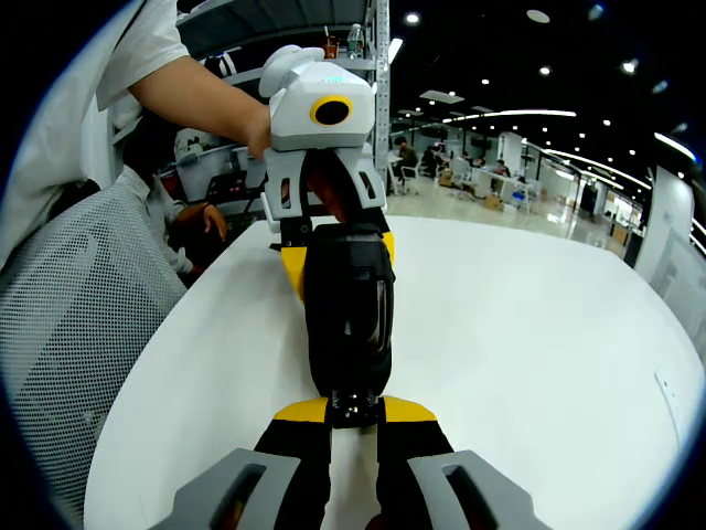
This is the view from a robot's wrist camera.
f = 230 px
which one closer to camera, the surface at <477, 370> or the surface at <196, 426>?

surface at <196, 426>

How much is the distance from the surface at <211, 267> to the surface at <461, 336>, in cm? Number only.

32.0

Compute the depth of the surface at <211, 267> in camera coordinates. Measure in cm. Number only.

28.4

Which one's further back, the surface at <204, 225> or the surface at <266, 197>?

surface at <204, 225>

